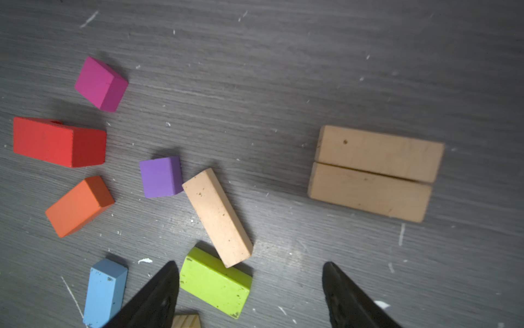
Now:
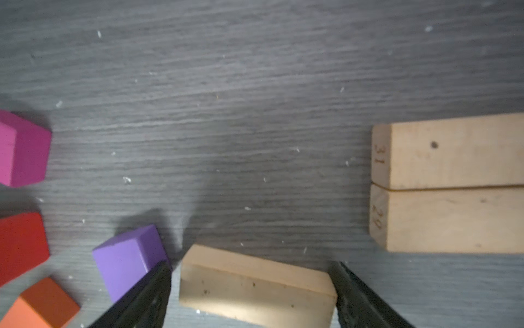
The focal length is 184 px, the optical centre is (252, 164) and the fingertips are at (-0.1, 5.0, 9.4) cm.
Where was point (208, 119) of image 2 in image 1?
[227, 99]
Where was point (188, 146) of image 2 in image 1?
[211, 112]
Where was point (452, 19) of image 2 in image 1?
[375, 77]
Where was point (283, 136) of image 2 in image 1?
[268, 120]
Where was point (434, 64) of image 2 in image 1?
[361, 100]
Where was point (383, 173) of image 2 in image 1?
[318, 153]
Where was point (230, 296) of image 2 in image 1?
[210, 201]
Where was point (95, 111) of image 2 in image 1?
[159, 77]
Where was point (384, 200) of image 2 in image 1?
[315, 168]
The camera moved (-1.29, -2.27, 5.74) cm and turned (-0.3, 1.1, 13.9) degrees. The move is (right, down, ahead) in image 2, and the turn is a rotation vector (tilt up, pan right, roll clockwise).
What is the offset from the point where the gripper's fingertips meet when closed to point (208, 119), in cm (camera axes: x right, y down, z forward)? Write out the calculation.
In image 1: (227, 99)
Lens distortion: small, but non-square pixels can throw off triangulation
Estimated depth ≈ 9.2 cm
Right of the camera = (x - centre x) × depth / focal length = (208 - 252) × 9.2 / 184 = -2.2 cm
Down from the camera = (y - centre y) × depth / focal length = (119 - 164) × 9.2 / 184 = -2.2 cm
From the fingertips = (right, down, depth) - fingertips = (-2.2, -2.2, 9.2) - (-0.1, 5.0, 9.4) = (-2.1, -7.2, -0.2) cm
Between the fingers? no
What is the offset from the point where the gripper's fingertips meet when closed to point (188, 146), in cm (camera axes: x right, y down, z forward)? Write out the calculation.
In image 1: (211, 112)
Lens distortion: small, but non-square pixels can throw off triangulation
Estimated depth ≈ 9.5 cm
Right of the camera = (x - centre x) × depth / focal length = (188 - 252) × 9.5 / 184 = -3.3 cm
Down from the camera = (y - centre y) × depth / focal length = (146 - 164) × 9.5 / 184 = -0.9 cm
From the fingertips = (right, down, depth) - fingertips = (-3.3, -0.9, 9.5) - (-0.1, 5.0, 9.4) = (-3.2, -5.9, 0.1) cm
Between the fingers? no
